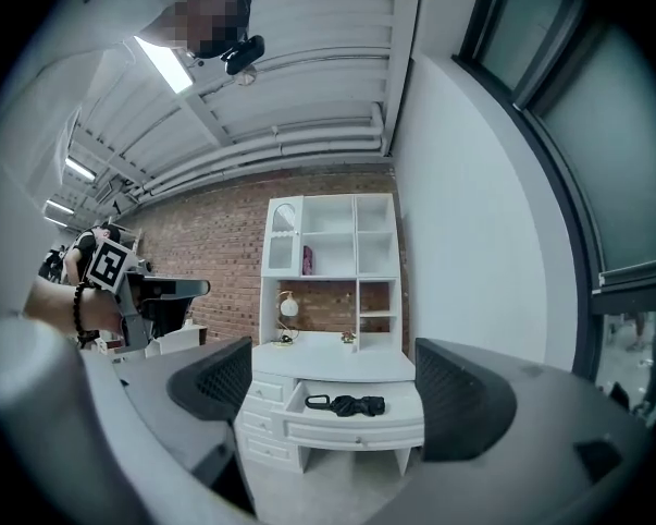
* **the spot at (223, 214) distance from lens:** 70 inches
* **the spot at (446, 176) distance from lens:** 27 inches
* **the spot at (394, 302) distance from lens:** 45 inches
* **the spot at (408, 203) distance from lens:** 51 inches
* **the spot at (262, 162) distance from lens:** 65 inches
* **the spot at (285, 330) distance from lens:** 54 inches
